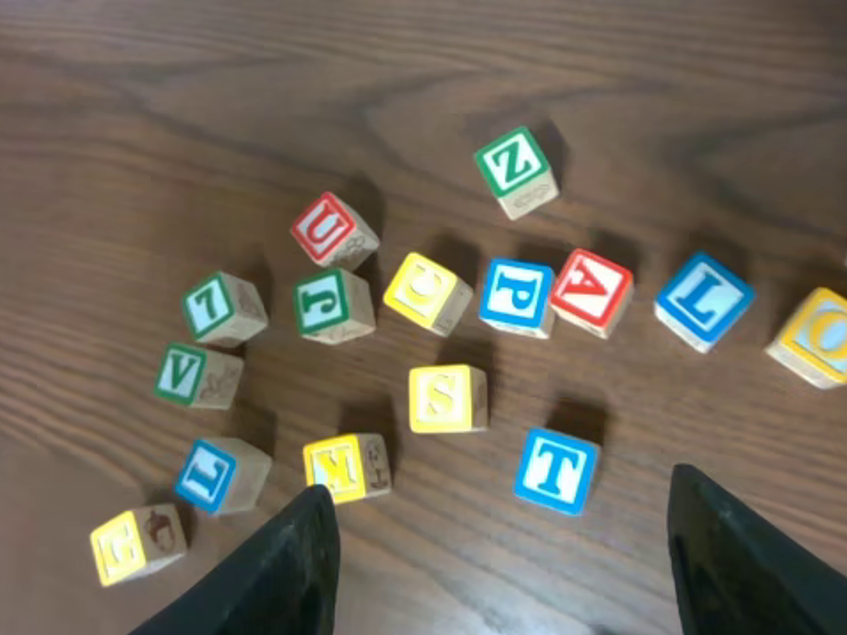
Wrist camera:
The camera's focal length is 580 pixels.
Seen from the camera, in which direction would pushing the yellow block at pixel (422,286) sideways never bring it nearer to the yellow cube at pixel (831,337): left or right? Answer: left
If motion from the blue cube at pixel (706,298)'s position to the yellow block at pixel (422,286)'s position continued one more equal step, would it end up to the left or right of the yellow block at pixel (422,286)? Answer: left
If the gripper shifted slightly right, as seen from its camera, would its distance to the yellow cube at pixel (831,337) become larger or smaller? Answer: smaller
